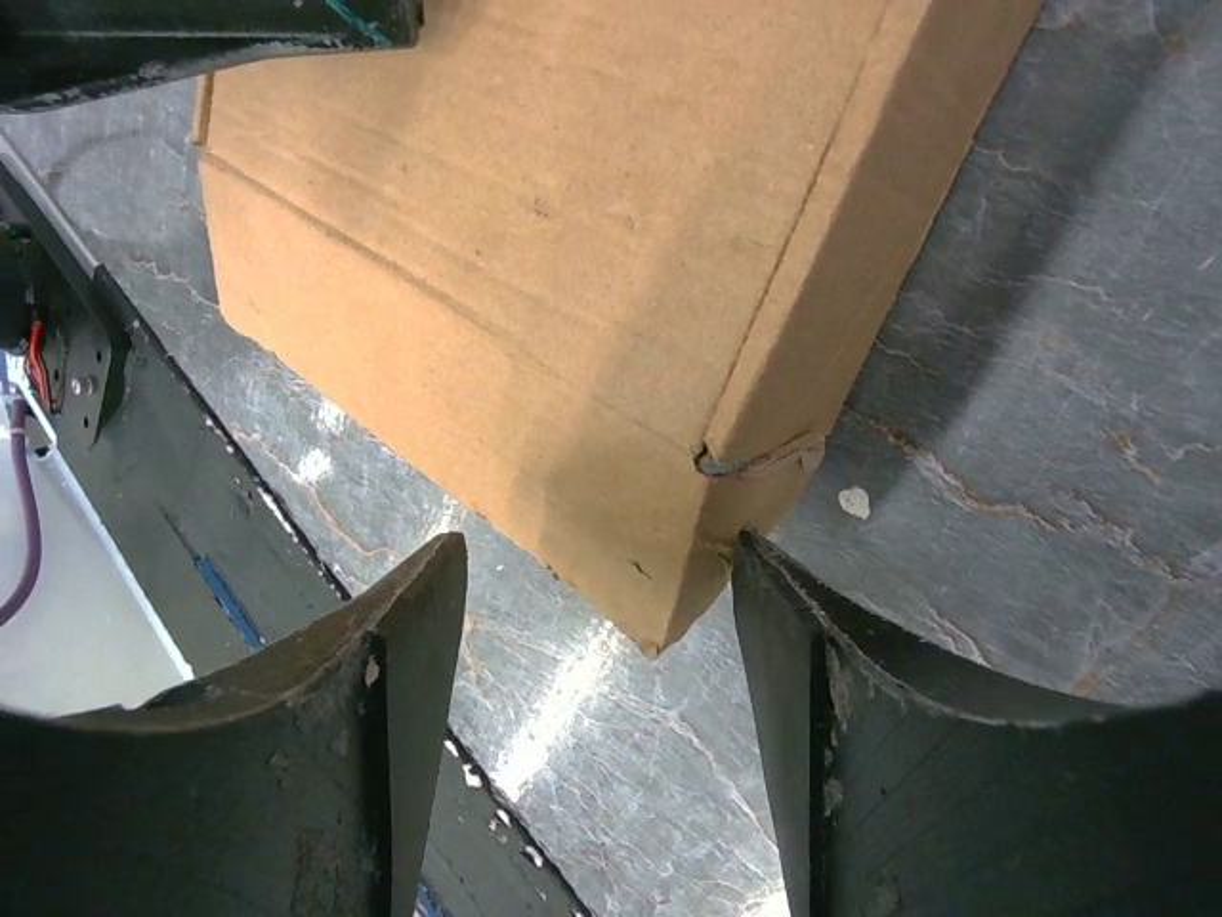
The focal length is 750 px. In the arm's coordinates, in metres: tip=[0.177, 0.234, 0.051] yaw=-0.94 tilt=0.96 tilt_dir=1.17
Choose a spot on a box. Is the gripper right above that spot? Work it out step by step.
Box: pixel (587, 247)
Where the gripper would land: (596, 551)
Gap right in the image ≈ 0.008 m
Gap up in the image ≈ 0.056 m
Image right, in the arm's axes = (cos(yaw), sin(yaw)) = (cos(-0.94), sin(-0.94)) = (0.590, -0.808)
Image up, in the arm's axes = (-sin(yaw), cos(yaw)) = (0.808, 0.590)
Move = gap right × image right + gap up × image up = 0.008 × (0.590, -0.808) + 0.056 × (0.808, 0.590) = (0.050, 0.027) m
Goal = tip + move = (0.177, 0.234) + (0.050, 0.027) = (0.227, 0.261) m
Distance to move = √(0.050² + 0.027²) = 0.057 m
Lined up (within 0.02 m)? 0.057 ≥ 0.02, so no
